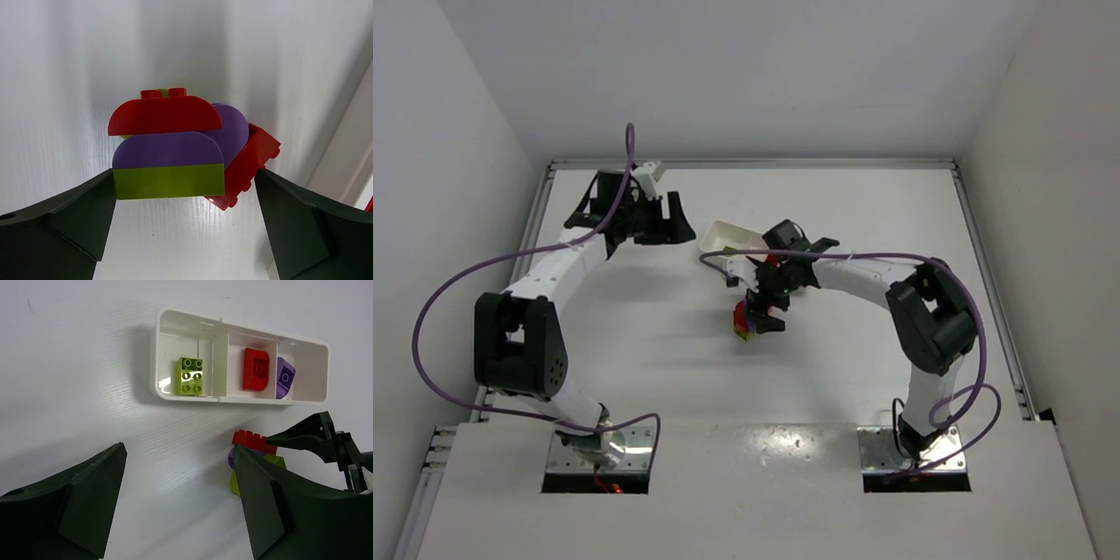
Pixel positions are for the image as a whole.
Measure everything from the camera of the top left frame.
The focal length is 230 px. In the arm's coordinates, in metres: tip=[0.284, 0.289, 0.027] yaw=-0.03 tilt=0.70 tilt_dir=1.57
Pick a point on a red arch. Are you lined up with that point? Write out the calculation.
Red arch: at (165, 115)
Going straight down, the gripper lands at: (186, 176)
Offset right in the picture ≈ -0.010 m
Offset up in the picture ≈ 0.040 m
Picture right, in the arm's axes = (cos(yaw), sin(yaw)) = (cos(-0.03), sin(-0.03)) = (1.000, -0.030)
Picture up, in the arm's axes = (-sin(yaw), cos(yaw)) = (0.030, 1.000)
Move = offset right × picture right + offset up × picture up = -0.010 × (1.000, -0.030) + 0.040 × (0.030, 1.000) = (-0.009, 0.040) m
New position = tip + move = (0.284, 0.289) + (-0.009, 0.040) = (0.275, 0.329) m
Length of the move = √((-0.009)² + 0.040²) = 0.041 m
Lined up (within 0.02 m)? 0.041 ≥ 0.02, so no
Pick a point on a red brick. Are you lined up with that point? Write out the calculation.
Red brick: at (244, 169)
Going straight down, the gripper lands at: (186, 176)
Offset right in the picture ≈ 0.041 m
Offset up in the picture ≈ 0.002 m
Picture right, in the arm's axes = (cos(yaw), sin(yaw)) = (cos(-0.03), sin(-0.03)) = (1.000, -0.030)
Picture up, in the arm's axes = (-sin(yaw), cos(yaw)) = (0.030, 1.000)
Move = offset right × picture right + offset up × picture up = 0.041 × (1.000, -0.030) + 0.002 × (0.030, 1.000) = (0.041, 0.001) m
New position = tip + move = (0.284, 0.289) + (0.041, 0.001) = (0.325, 0.290) m
Length of the move = √(0.041² + 0.001²) = 0.041 m
Lined up (within 0.02 m)? 0.041 ≥ 0.02, so no
